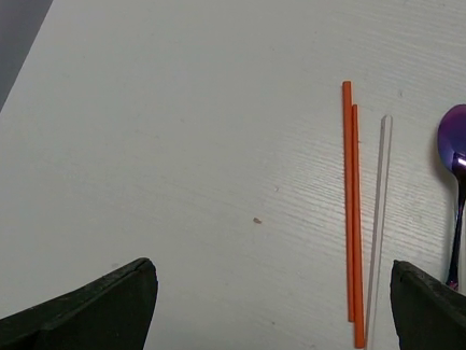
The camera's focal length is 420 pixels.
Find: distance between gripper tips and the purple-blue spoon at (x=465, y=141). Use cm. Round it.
Estimated at 22 cm.
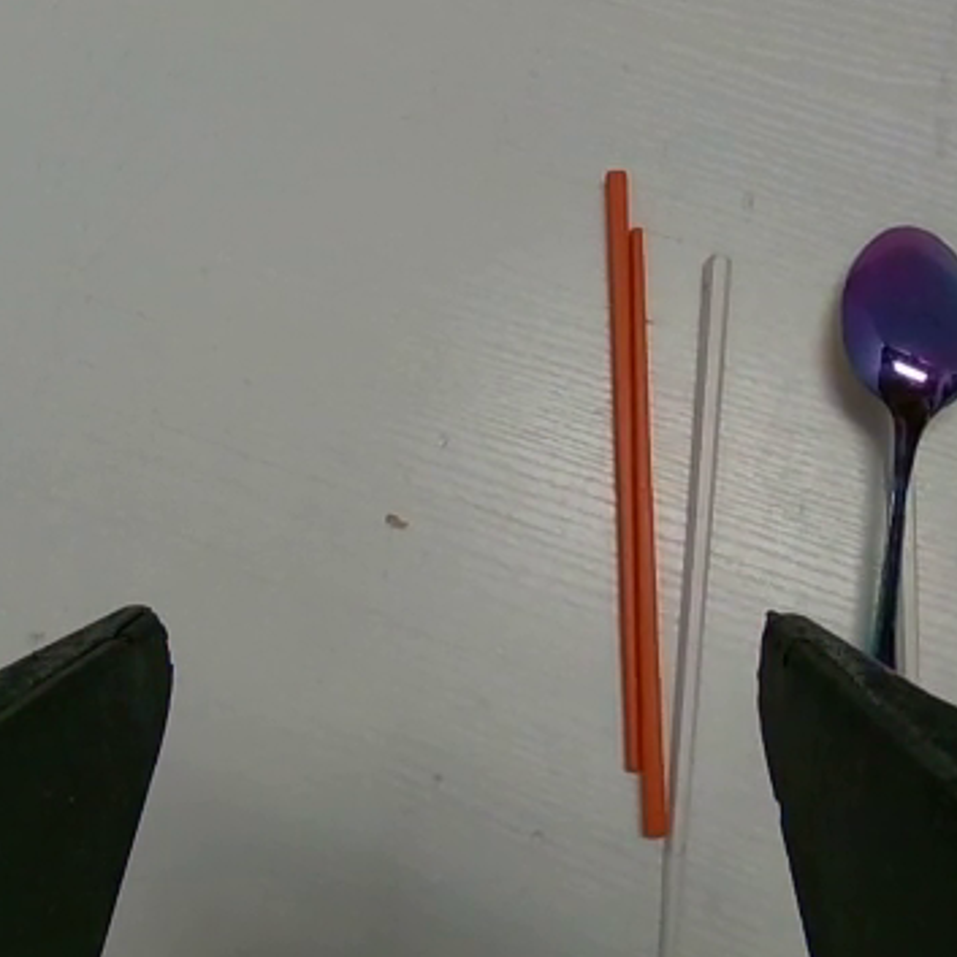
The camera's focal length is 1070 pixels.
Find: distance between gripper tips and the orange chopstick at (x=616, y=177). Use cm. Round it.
Estimated at 23 cm.
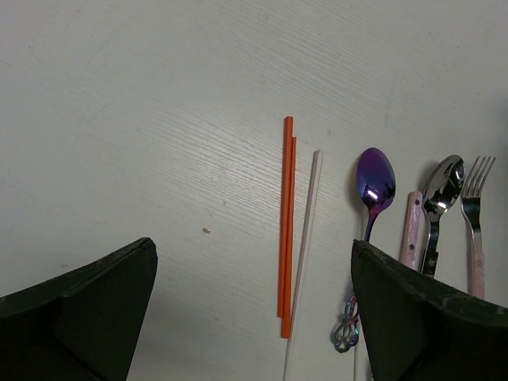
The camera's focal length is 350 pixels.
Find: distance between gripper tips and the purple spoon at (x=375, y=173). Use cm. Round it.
Estimated at 22 cm.
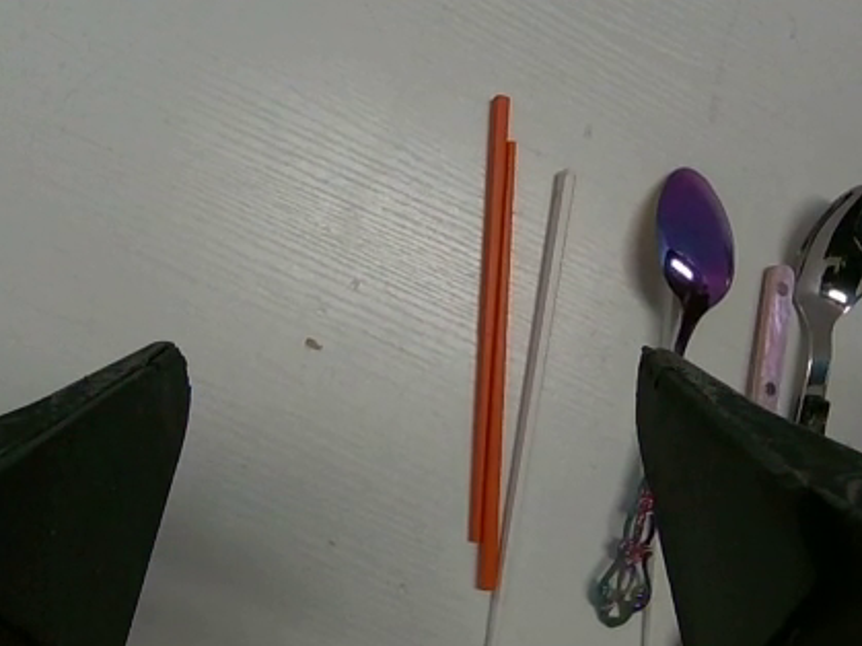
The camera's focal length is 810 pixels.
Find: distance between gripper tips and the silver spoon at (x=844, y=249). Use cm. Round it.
Estimated at 28 cm.
